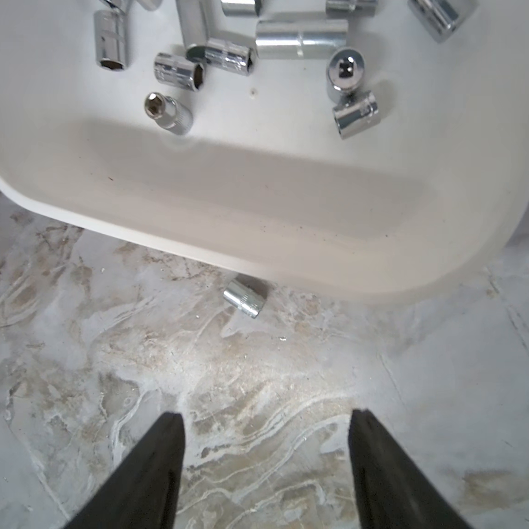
Operator: How far must the arm move sideways so the gripper is aligned with the socket at <246, 294>? Report lengths in metres. Answer in a sentence.
Robot: Centering the tool tip on the socket at <246, 294> calls for a sideways translation of 0.014 metres left.
Operator: Would the socket at <246, 294> remain out ahead of the end effector after it moves 0.2 metres forward?
Robot: No
